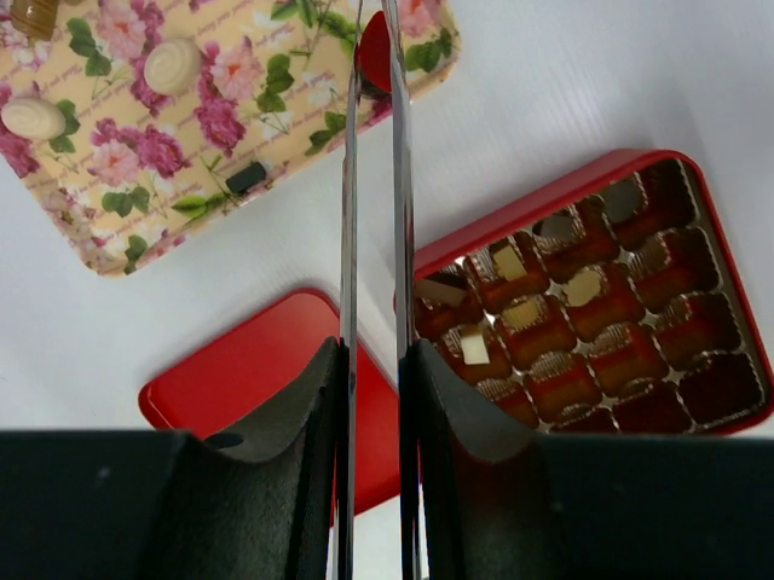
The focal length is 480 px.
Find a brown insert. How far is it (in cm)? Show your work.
Location: (498, 290)
Opposite edges: (476, 287), (537, 258)
Apparent size = √((537 − 476)² + (287 − 258)²) = 68 px
Real size ≈ 4.1 cm
Depth = focal length × real size / apparent size = 480 × 4.1 / 68 = 28.9 cm
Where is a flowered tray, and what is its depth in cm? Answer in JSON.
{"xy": [130, 181], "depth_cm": 32.5}
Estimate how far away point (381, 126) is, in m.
0.304
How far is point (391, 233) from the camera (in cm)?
32.6
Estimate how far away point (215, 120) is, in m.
0.308
